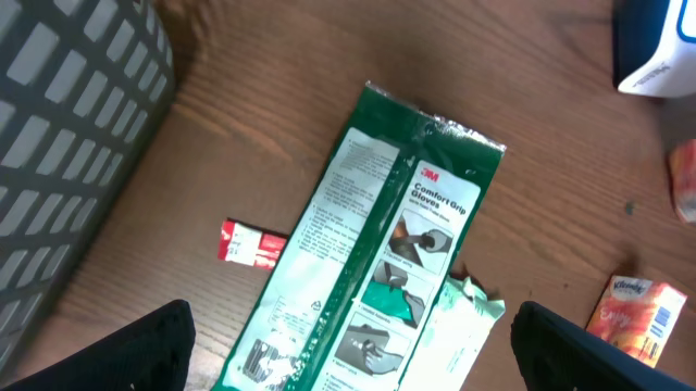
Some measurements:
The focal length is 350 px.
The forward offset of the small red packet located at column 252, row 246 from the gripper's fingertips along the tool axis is 188 mm.
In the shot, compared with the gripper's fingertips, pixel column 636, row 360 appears lower.
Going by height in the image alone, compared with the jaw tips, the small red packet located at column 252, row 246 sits higher.
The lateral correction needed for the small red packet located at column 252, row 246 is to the left.
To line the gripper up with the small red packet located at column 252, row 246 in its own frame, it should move 86 mm to the left and 103 mm down.
